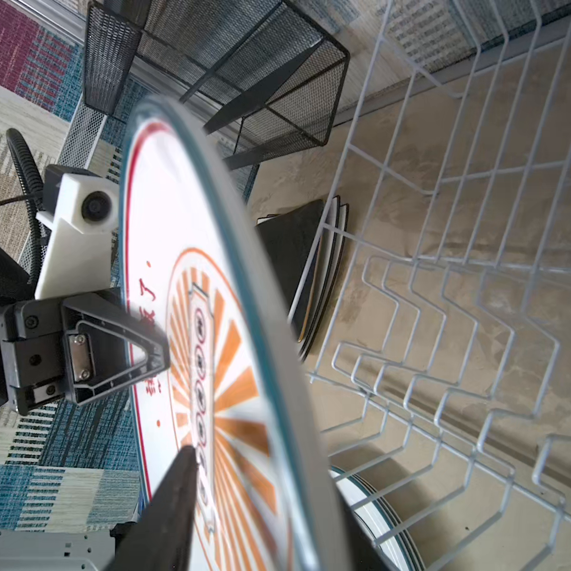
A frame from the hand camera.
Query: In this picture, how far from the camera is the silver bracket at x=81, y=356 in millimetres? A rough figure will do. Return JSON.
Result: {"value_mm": 203}
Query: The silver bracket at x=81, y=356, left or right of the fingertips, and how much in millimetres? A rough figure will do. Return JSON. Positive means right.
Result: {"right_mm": -103}
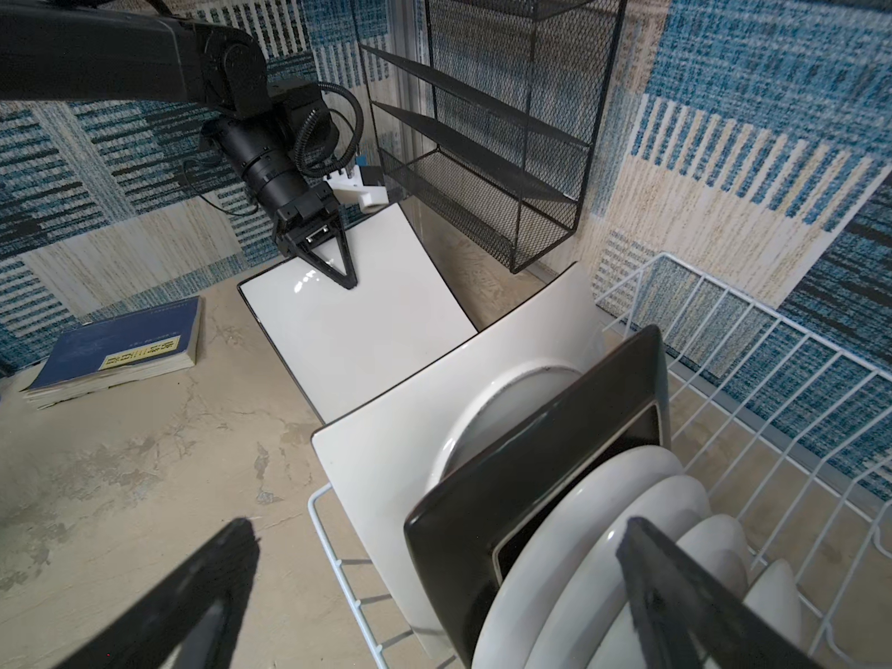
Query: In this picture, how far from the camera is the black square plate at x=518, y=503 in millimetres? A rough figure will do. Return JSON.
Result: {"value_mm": 190}
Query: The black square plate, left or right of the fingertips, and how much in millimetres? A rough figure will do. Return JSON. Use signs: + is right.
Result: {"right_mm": 42}
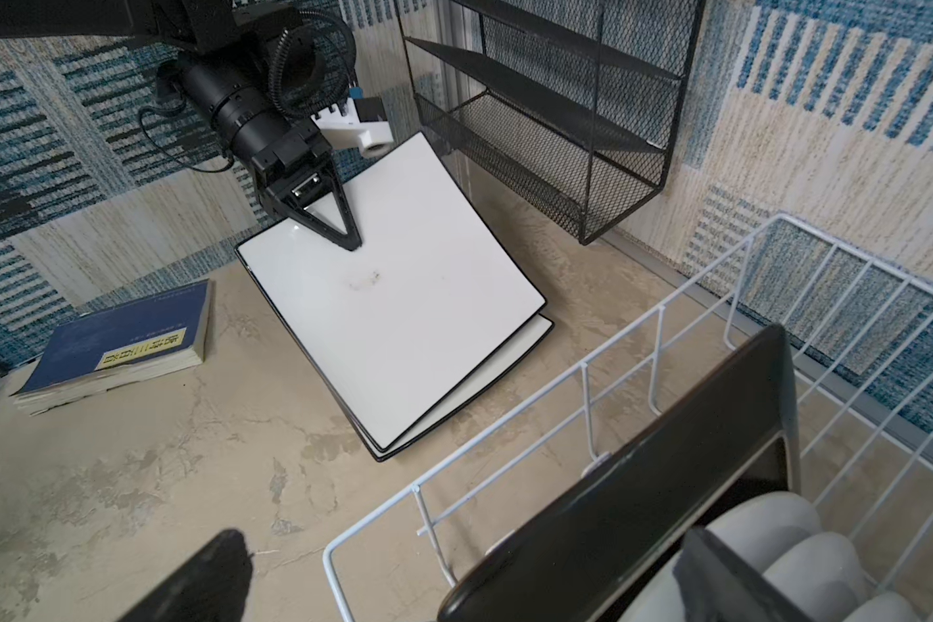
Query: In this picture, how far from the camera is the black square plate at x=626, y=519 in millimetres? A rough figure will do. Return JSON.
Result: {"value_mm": 171}
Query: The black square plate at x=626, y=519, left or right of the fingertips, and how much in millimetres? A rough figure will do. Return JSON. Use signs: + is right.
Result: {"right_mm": 64}
